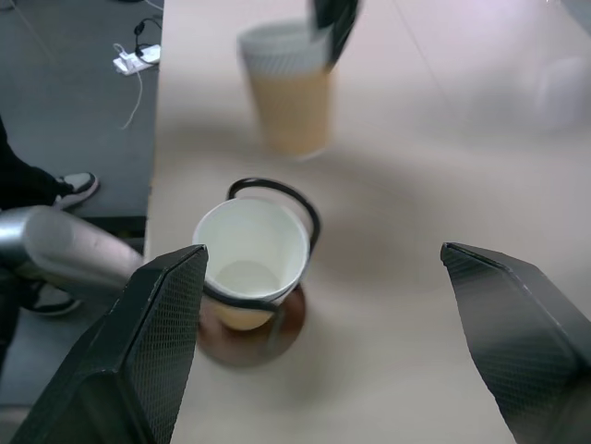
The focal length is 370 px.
Next: the spot at pixel [150, 252] or the spot at pixel [162, 60], which is closer to the camera? Answer in JSON.
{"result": "spot at pixel [150, 252]"}
Next: the spot at pixel [219, 301] or the spot at pixel [505, 369], which is closer to the camera? Answer in JSON.
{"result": "spot at pixel [505, 369]"}
Next: the spot at pixel [162, 288] or the spot at pixel [258, 362], which is closer to the camera? Answer in JSON.
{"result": "spot at pixel [162, 288]"}
camera to the spot at pixel [540, 277] distance pls
Measure in inches. Answer in JSON.
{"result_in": 2.9}
Work out how far the spot at pixel [219, 301] is from the spot at pixel [540, 277]. Measure in inches. Answer in JSON.
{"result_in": 6.7}
